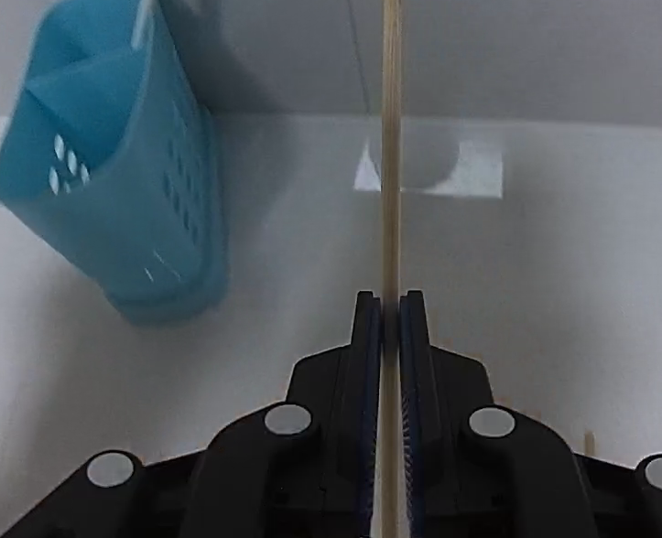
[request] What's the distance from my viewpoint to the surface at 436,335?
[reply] About 29.8 cm.
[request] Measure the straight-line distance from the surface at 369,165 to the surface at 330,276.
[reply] About 8.1 cm.
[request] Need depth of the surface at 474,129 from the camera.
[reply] About 35.2 cm.
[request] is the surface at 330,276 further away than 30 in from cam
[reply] No.
